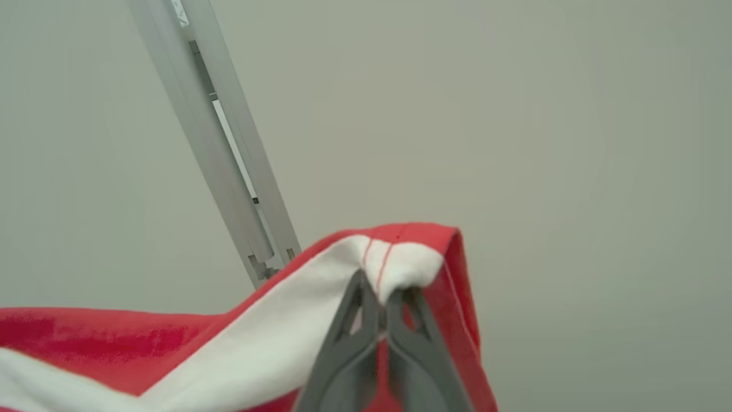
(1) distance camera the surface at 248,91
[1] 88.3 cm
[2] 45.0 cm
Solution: [2]
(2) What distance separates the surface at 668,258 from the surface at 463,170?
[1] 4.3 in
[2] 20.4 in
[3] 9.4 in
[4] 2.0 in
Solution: [3]
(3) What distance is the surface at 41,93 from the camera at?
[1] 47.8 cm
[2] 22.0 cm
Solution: [1]
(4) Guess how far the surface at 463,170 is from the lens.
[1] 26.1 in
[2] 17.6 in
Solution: [2]
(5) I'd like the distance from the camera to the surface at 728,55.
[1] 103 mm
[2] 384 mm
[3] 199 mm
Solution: [2]
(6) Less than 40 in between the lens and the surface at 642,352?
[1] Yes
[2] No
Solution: [1]
